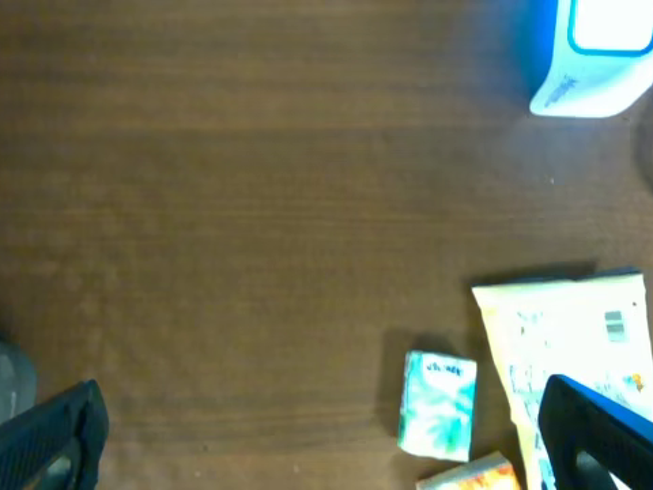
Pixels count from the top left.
What is the fingertip distance to the green packet at <436, 428>? 277 mm
